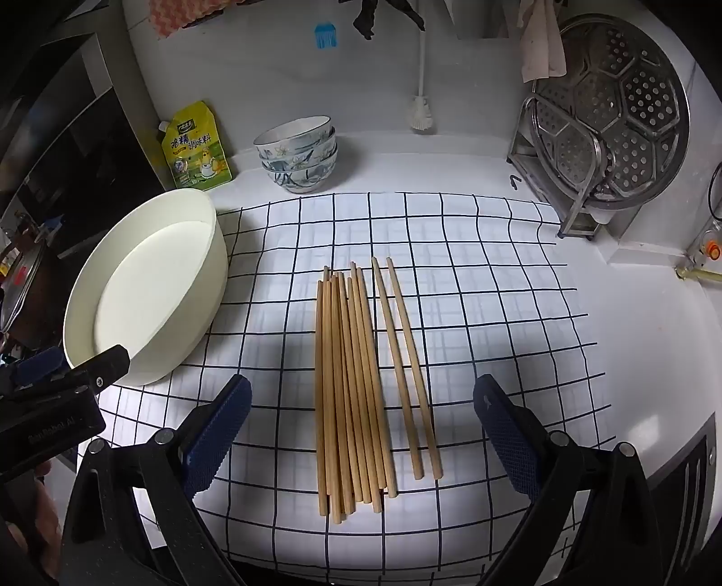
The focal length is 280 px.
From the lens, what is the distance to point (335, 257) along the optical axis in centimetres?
32.5

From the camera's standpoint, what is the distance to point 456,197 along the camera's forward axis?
1.069 ft

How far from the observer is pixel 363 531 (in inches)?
6.93

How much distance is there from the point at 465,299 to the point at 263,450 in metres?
0.26

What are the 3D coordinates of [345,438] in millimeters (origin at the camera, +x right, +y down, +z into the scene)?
(-14, 114, 222)

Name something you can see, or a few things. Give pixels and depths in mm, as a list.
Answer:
- chopsticks (356, 387): 245 mm
- checked cloth (487, 324): 270 mm

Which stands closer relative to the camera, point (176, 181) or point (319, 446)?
point (319, 446)

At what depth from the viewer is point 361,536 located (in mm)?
174

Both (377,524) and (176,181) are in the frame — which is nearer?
(377,524)

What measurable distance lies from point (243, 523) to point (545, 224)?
49.0cm

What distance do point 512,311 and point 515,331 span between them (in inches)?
0.95

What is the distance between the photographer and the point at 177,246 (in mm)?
330

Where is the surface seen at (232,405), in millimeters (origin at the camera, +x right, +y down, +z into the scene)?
(-47, 35, 89)

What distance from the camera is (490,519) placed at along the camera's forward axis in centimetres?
16.9

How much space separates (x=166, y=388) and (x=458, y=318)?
13.19 inches

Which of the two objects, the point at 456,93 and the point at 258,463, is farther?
the point at 456,93

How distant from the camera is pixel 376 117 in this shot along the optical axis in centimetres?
39.5

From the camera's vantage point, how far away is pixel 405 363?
0.842ft
